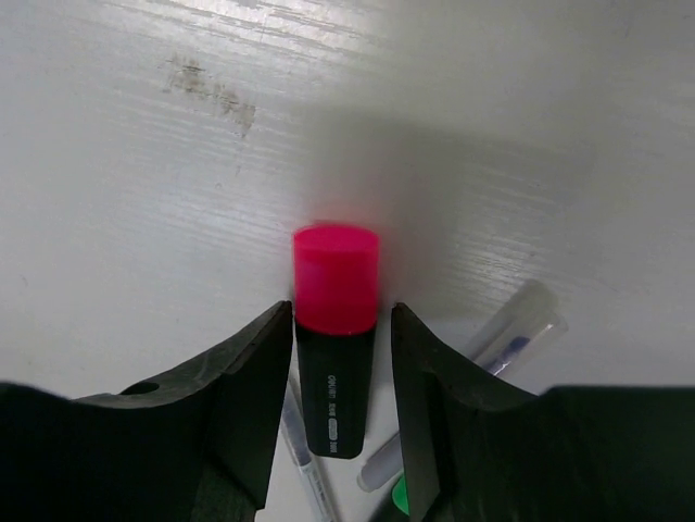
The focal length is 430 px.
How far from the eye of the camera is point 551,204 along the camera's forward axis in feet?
0.402

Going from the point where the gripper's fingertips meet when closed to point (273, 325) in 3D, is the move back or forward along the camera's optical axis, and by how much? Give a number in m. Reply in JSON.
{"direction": "back", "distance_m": 0.031}

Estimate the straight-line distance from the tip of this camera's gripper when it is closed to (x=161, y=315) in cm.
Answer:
6.9

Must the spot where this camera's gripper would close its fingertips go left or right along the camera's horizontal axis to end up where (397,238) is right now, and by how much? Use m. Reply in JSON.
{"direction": "right", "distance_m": 0.019}

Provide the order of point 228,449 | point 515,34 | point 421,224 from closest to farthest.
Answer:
1. point 228,449
2. point 515,34
3. point 421,224

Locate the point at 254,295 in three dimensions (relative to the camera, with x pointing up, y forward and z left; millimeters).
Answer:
(-13, 150, 36)

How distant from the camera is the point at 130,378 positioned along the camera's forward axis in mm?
180

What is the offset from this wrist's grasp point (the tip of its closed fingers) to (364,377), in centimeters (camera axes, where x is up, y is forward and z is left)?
(-2.3, 0.1, -0.8)

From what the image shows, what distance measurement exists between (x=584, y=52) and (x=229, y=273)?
0.399 ft

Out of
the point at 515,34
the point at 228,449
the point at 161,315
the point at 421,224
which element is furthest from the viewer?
the point at 161,315

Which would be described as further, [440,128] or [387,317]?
[387,317]

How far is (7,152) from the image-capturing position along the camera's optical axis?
0.132 m

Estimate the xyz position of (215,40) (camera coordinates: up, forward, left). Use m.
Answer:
(0.056, 0.109, 0.037)

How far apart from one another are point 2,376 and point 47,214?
0.098 metres

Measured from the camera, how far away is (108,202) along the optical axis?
5.40 inches

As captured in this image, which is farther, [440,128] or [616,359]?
[616,359]

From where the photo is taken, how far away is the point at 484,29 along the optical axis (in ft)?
0.335

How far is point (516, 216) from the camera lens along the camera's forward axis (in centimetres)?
12.6

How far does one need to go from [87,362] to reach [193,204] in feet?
0.317

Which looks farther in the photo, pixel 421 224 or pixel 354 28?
pixel 421 224

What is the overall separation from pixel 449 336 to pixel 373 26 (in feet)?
0.330

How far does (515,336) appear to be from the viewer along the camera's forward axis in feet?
0.482

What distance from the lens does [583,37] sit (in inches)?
3.97

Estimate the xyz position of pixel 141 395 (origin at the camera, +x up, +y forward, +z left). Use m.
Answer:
(-0.023, 0.070, 0.035)

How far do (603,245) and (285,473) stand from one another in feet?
0.558

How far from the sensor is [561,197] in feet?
0.397

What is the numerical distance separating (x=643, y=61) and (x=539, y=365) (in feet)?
0.331
